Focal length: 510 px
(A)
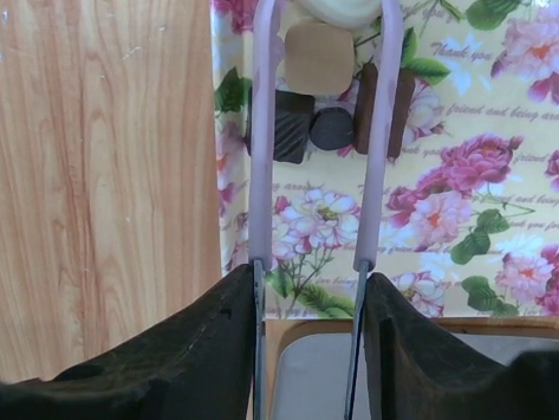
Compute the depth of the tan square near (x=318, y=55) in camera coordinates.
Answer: about 196 millimeters
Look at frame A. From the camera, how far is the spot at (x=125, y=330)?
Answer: about 287 millimeters
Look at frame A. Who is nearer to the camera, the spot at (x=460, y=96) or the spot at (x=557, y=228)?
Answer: the spot at (x=460, y=96)
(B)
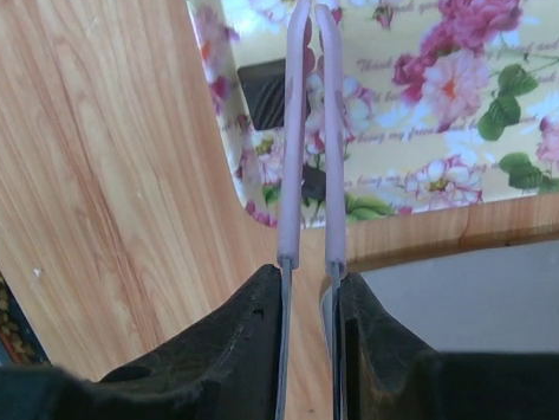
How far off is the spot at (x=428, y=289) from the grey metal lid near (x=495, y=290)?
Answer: about 41 millimeters
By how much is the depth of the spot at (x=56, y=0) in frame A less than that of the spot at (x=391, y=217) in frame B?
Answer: 49 millimeters
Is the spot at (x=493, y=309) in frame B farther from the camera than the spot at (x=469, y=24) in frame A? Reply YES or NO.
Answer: YES
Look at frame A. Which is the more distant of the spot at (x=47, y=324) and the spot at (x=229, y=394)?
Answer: the spot at (x=47, y=324)
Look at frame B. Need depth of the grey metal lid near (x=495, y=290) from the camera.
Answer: about 283 millimeters
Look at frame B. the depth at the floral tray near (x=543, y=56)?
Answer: about 213 millimeters
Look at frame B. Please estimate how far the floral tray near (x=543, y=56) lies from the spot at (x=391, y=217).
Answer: about 99 millimeters
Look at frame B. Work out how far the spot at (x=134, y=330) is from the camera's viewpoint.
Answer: about 305 millimeters
